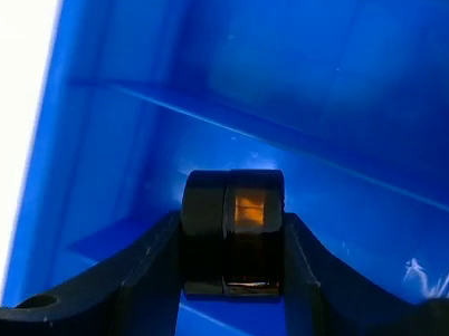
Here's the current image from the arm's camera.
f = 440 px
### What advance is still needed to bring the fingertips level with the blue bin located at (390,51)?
9.5 cm

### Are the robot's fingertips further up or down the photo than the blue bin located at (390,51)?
down

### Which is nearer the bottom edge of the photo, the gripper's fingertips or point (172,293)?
point (172,293)

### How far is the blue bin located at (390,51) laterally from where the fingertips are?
7.2 cm right

